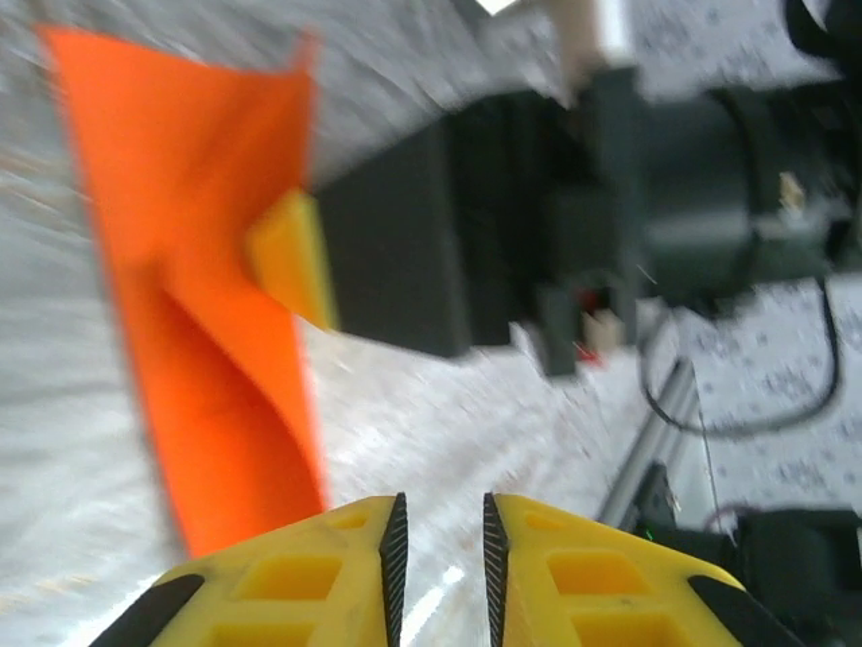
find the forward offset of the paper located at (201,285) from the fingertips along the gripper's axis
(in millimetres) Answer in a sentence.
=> Projected onto the approach axis, the distance from the fingertips to the paper located at (201,285) comes to 63 mm.
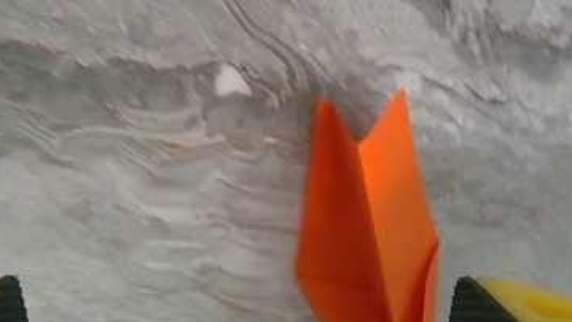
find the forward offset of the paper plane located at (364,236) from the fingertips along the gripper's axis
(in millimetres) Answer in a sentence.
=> Projected onto the approach axis, the distance from the fingertips to the paper plane located at (364,236) comes to 189 mm.
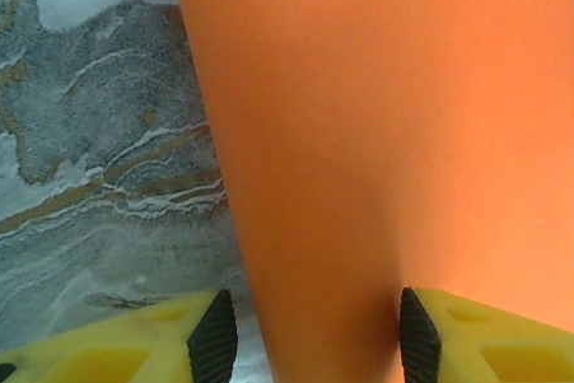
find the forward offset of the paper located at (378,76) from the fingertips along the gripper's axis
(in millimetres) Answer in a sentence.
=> Projected onto the approach axis, the distance from the fingertips to the paper located at (378,76) comes to 17 mm.
